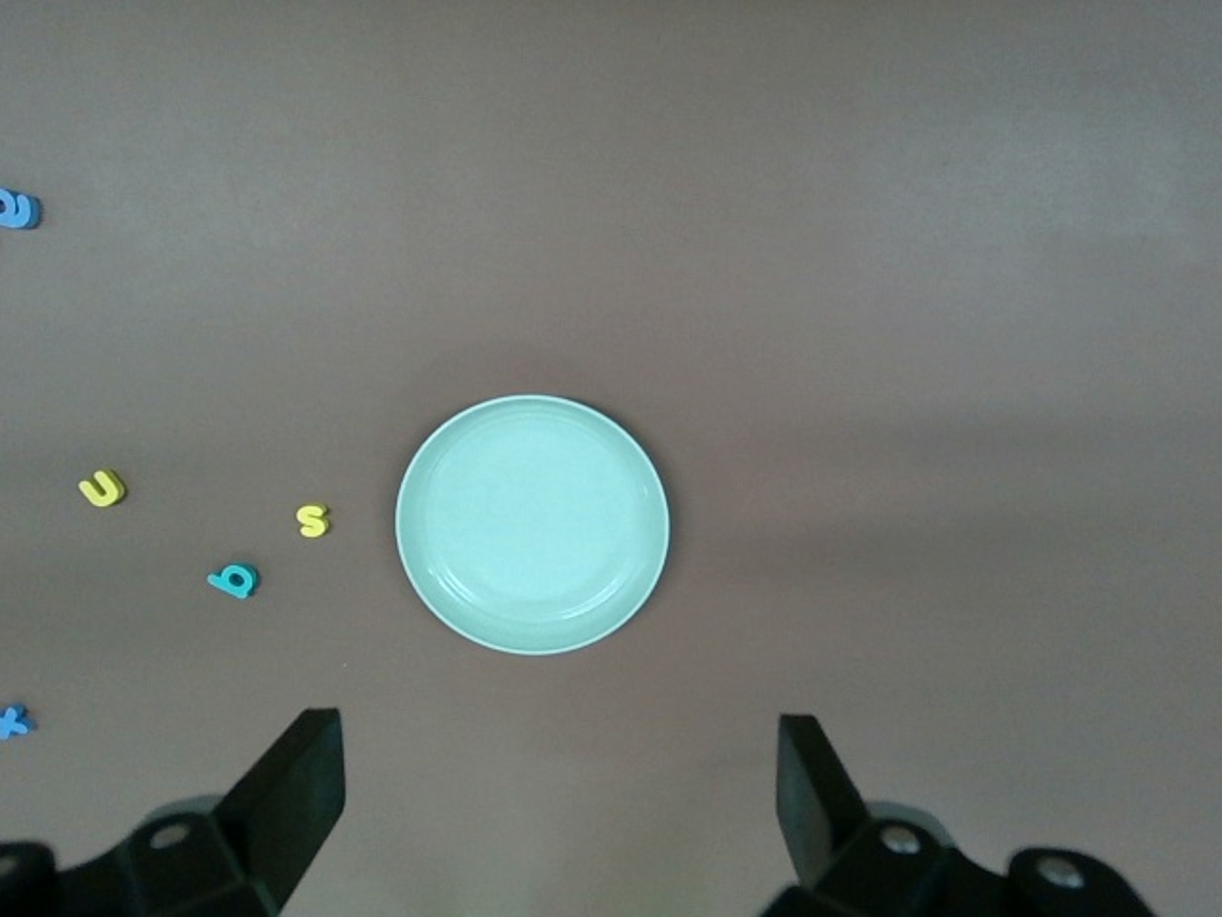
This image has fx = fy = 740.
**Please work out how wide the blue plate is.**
Just about 19.7 centimetres.

